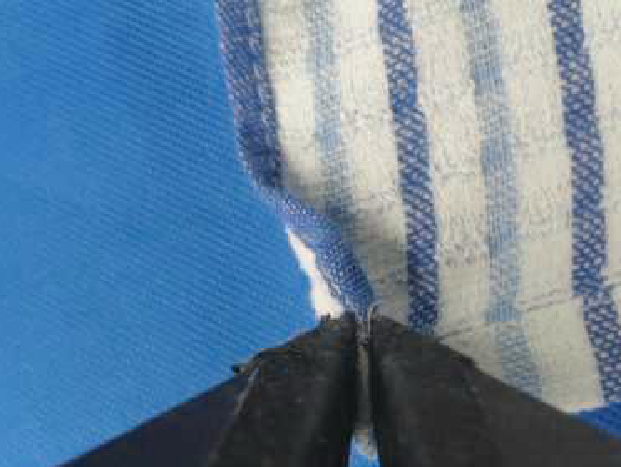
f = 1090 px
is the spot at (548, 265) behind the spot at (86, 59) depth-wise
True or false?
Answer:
False.
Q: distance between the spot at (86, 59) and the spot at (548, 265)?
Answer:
Approx. 95mm.
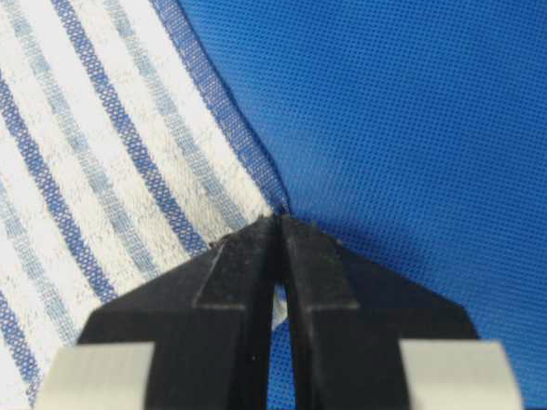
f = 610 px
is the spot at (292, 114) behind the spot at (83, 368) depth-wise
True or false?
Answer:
True.
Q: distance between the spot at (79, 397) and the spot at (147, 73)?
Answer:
Approx. 116mm.
